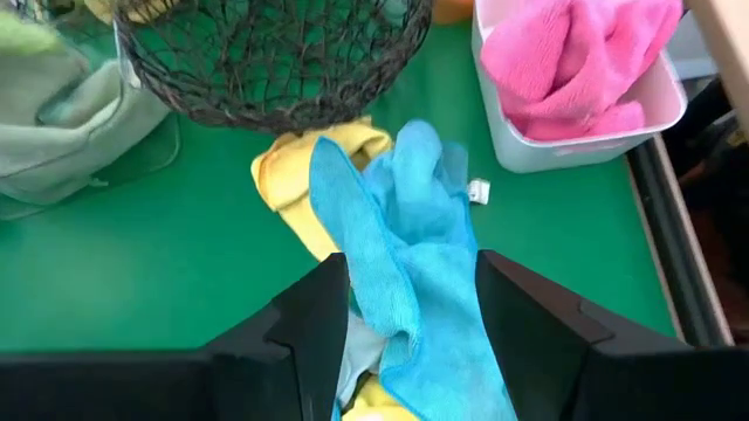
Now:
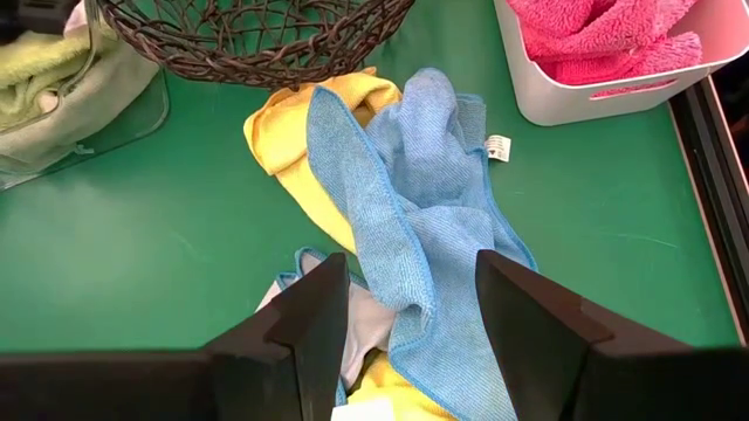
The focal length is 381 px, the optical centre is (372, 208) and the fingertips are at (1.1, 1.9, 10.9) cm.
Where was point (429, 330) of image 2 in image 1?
[416, 355]
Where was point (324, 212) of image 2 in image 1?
[323, 246]
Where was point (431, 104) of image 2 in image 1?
[420, 154]
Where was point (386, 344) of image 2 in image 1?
[377, 367]
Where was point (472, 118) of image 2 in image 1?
[456, 165]
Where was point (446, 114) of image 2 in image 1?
[433, 162]
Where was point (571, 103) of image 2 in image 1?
[541, 156]
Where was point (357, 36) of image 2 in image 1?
[357, 95]
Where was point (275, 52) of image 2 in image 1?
[286, 108]
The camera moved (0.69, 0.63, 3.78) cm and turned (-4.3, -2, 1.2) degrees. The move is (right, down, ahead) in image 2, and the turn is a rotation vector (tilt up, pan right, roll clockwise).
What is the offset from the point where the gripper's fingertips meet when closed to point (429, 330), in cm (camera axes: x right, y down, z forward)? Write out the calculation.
Same point in image 1: (416, 355)
Lens distortion: small
With the camera's turn undone = (416, 355) rotated by (4.3, 2, -1.2) degrees = (431, 323)
Disparity in y = 323 - 330 = -7 px, too small to triangulate
Depth by eye ≈ 25.1 cm
Right of the camera = (x - centre x) * depth / focal length = (429 - 372) * 25.1 / 381 = 3.8 cm
Down from the camera = (y - centre y) * depth / focal length = (330 - 208) * 25.1 / 381 = 8.0 cm
Offset = (right, down, depth) - fingertips = (3.8, 8.0, 25.1) - (1.1, 1.9, 10.9) = (2.7, 6.1, 14.2) cm
Between the fingers? no
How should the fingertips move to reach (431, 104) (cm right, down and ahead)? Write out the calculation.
Same point in image 1: (420, 154)
Lens distortion: small
With the camera's turn undone = (420, 154) rotated by (4.3, 2, -1.2) degrees = (433, 123)
Disparity in y = 123 - 104 = 19 px
Pixels from centre = 123 - 208 = -85 px
Depth = (focal length * move down - pixels from centre * move ahead) / disparity = (381 * 0.63 - (-85) * 3.78) / 19 = (240.03 - (-321.3)) / 19 = 561.33 / 19 = 29.5 cm
Right of the camera = (x - centre x) * depth / focal length = (431 - 372) * 29.5 / 381 = 4.6 cm
Down from the camera = (y - centre y) * depth / focal length = (104 - 208) * 29.5 / 381 = -8.1 cm
Offset = (right, down, depth) - fingertips = (4.6, -8.1, 29.5) - (1.1, 1.9, 10.9) = (3.5, -10.0, 18.6) cm
Between the fingers? no
